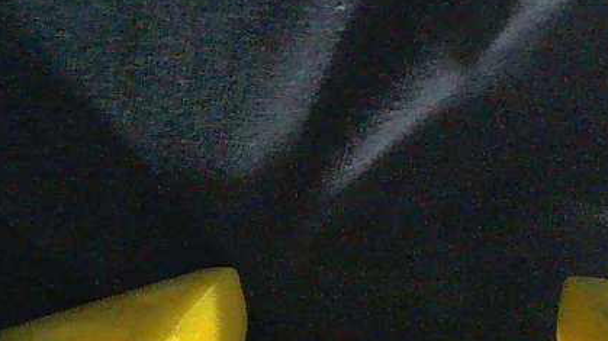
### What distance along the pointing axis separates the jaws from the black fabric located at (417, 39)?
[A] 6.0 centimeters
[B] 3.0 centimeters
[B] 3.0 centimeters

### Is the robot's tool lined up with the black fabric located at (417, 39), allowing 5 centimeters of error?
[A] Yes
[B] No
[A] Yes

